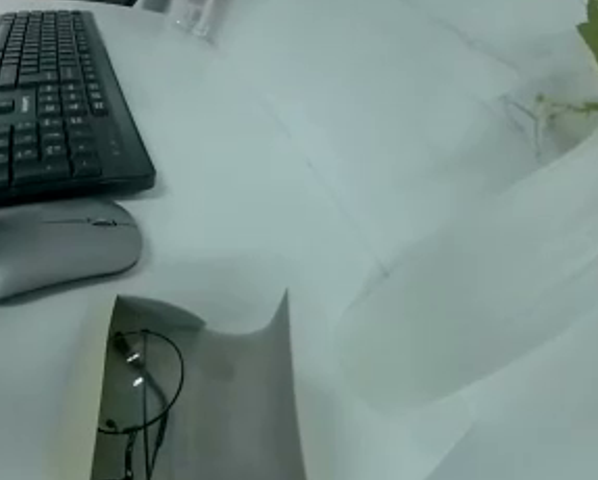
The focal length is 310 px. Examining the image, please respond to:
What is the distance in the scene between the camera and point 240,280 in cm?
21.4

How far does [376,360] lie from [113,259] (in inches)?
6.96

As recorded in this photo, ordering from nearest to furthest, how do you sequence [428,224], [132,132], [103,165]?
1. [103,165]
2. [132,132]
3. [428,224]

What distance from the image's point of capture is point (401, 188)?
0.308 m

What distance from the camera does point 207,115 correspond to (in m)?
0.353

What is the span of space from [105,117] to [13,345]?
18.8 centimetres

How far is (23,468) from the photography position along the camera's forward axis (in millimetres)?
81

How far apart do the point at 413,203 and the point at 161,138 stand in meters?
0.235

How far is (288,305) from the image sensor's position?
0.720 ft

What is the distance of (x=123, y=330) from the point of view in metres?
0.140

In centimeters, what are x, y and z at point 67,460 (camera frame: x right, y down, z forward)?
(-9.9, 8.3, 9.1)

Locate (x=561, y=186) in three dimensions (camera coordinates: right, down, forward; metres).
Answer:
(0.125, -0.034, 0.133)

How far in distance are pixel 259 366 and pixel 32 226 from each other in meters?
0.145

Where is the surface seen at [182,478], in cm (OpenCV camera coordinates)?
(-5.3, 9.9, 10.5)

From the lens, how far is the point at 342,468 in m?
0.151

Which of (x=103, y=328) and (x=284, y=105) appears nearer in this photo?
(x=103, y=328)

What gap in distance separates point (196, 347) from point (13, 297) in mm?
100

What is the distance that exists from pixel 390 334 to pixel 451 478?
5.40 inches

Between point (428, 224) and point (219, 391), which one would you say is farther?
point (428, 224)

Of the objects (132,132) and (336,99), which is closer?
(132,132)

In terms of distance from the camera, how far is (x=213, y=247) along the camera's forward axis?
222 millimetres

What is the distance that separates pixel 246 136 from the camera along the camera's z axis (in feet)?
1.186

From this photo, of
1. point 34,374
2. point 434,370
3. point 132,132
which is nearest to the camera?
point 34,374
